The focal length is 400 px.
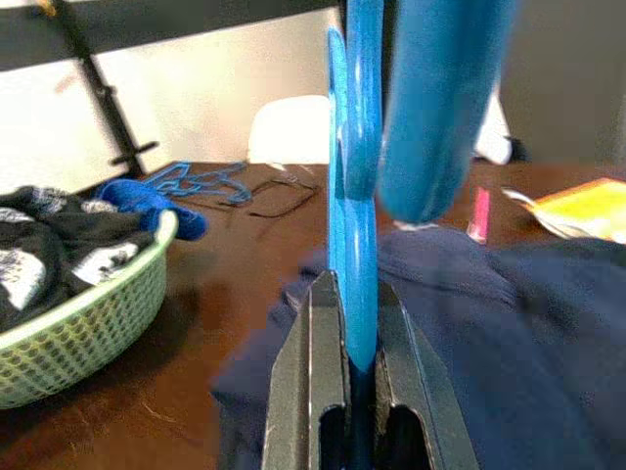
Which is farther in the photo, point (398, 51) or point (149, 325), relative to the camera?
point (149, 325)

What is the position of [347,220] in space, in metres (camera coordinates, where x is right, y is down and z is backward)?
(0.007, -0.001, -0.079)

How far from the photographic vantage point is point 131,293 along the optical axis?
34.3cm

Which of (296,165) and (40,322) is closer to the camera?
(40,322)

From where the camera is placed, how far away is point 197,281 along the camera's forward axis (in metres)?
0.463

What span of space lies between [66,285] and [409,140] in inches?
12.75

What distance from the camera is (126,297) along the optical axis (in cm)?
34.2

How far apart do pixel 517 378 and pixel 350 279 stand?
0.094 metres

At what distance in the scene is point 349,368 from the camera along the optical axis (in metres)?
0.075

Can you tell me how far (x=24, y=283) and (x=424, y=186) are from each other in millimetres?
343

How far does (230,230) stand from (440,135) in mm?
520

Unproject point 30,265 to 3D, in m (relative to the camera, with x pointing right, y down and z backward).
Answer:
(-0.234, 0.032, -0.325)

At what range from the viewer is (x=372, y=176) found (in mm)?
77

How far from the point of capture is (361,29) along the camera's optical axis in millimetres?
76

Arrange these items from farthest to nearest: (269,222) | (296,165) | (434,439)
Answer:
(296,165) → (269,222) → (434,439)

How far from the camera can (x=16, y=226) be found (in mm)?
354

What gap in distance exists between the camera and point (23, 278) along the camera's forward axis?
31.3 cm

